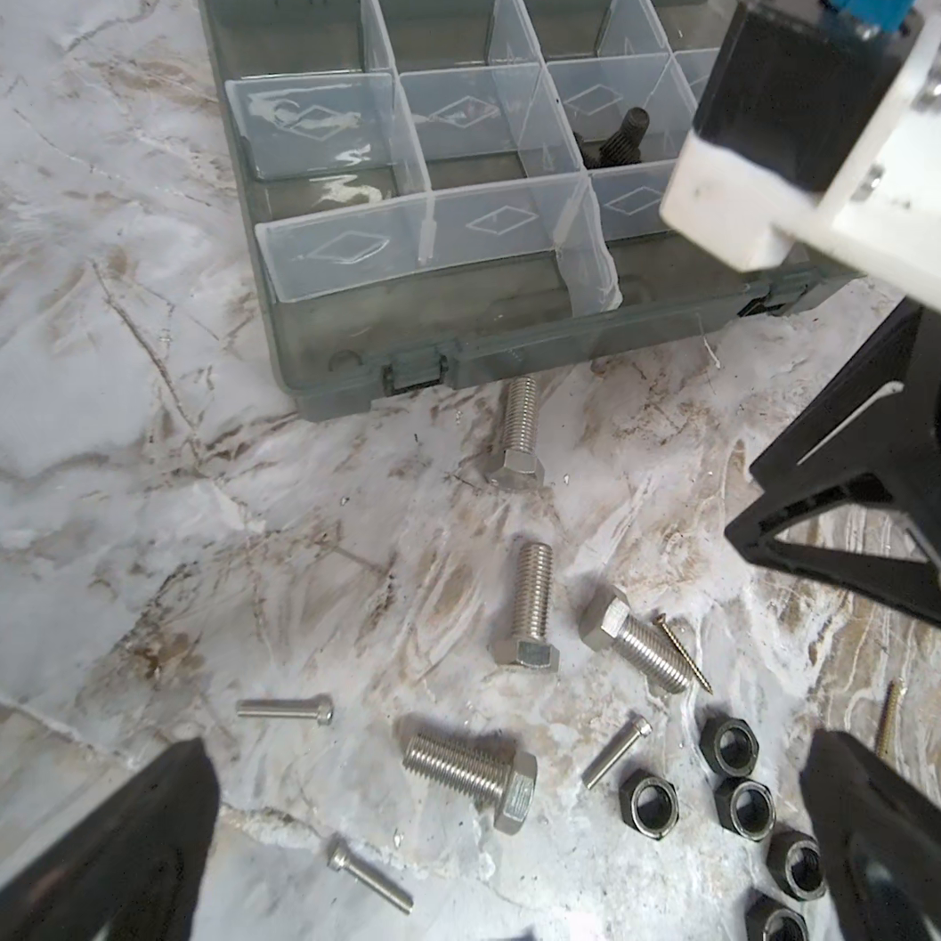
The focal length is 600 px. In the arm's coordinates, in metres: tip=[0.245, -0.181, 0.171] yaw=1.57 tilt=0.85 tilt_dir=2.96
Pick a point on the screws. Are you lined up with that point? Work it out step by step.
Screws: at (526, 617)
Spot straight below the gripper: (425, 722)
Error right in the image ~ 0.039 m
Error up in the image ~ 0.037 m
Image right, in the arm's axes = (cos(yaw), sin(yaw)) = (cos(1.57), sin(1.57)) = (0.001, 1.000)
Image up, in the arm's axes = (-sin(yaw), cos(yaw)) = (-1.000, 0.001)
Move = error right * image right + error up * image up = 0.039 * (0.001, 1.000) + 0.037 * (-1.000, 0.001) = (-0.037, 0.039) m
Target = tip + move = (0.245, -0.181) + (-0.037, 0.039) = (0.208, -0.142) m
Length of the move = sqrt((-0.037)**2 + 0.039**2) = 0.054 m
Lined up (within 0.02 m)? 0.054 >= 0.02, so no
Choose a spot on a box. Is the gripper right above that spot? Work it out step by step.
Box: at (455, 301)
Spot straight below the gripper: (425, 722)
Error right in the image ~ 0.006 m
Error up in the image ~ 0.183 m
Image right, in the arm's axes = (cos(yaw), sin(yaw)) = (cos(1.57), sin(1.57)) = (0.001, 1.000)
Image up, in the arm's axes = (-sin(yaw), cos(yaw)) = (-1.000, 0.001)
Move = error right * image right + error up * image up = 0.006 * (0.001, 1.000) + 0.183 * (-1.000, 0.001) = (-0.183, 0.006) m
Target = tip + move = (0.245, -0.181) + (-0.183, 0.006) = (0.062, -0.175) m
Length of the move = sqrt((-0.183)**2 + 0.006**2) = 0.183 m
Lined up (within 0.02 m)? 0.183 >= 0.02, so no
